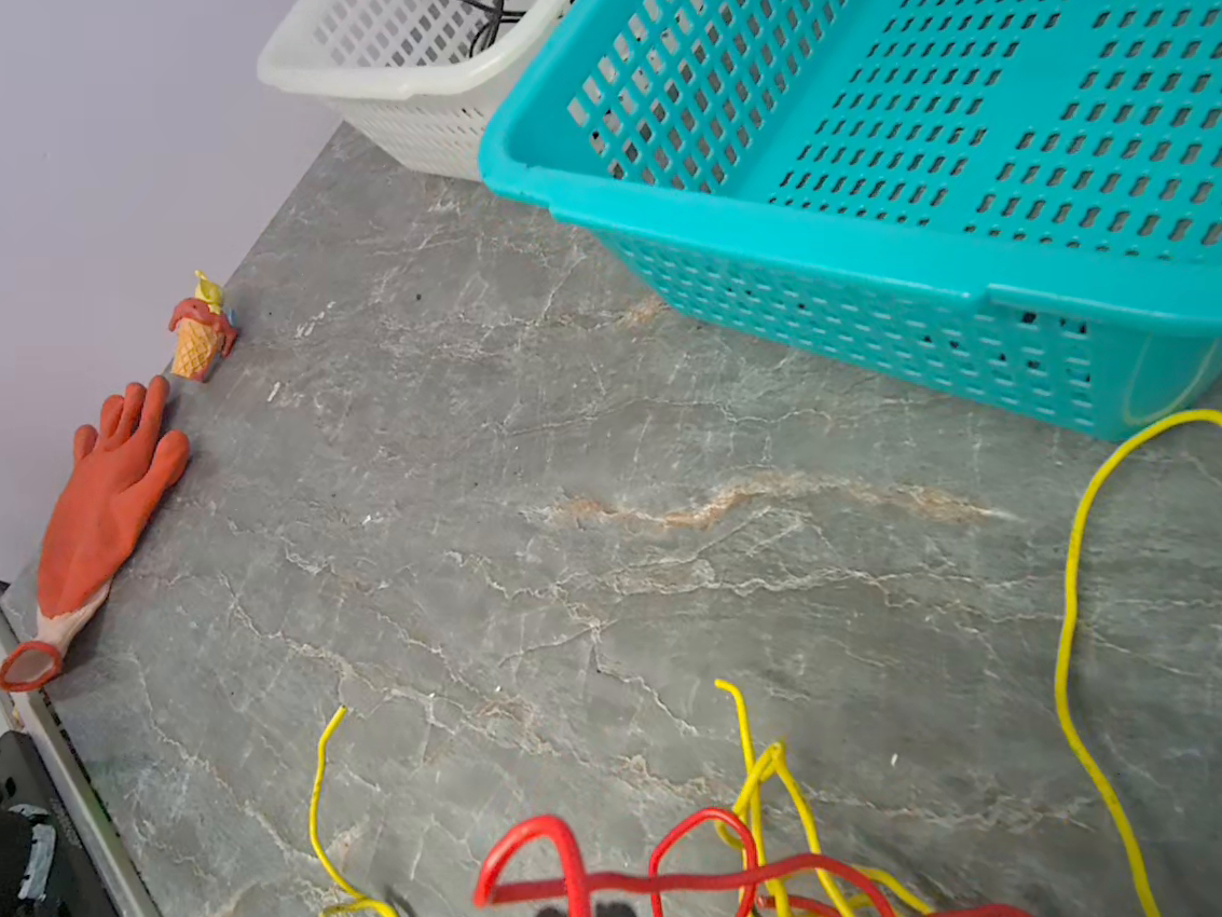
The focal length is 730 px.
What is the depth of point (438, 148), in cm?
42.6
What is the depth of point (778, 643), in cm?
24.9
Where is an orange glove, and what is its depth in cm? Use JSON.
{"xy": [125, 457], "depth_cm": 50.9}
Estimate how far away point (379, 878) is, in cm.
28.6
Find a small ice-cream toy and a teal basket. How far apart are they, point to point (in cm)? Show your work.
Small ice-cream toy: at (204, 327), depth ≈ 52.4 cm
Teal basket: at (994, 156), depth ≈ 28.7 cm
Gap across the image ≈ 43.5 cm
Depth gap = 52.4 - 28.7 = 23.7 cm
Distance = √(gap across the image² + depth gap²) = √(43.5² + 23.7²) = 49.5 cm
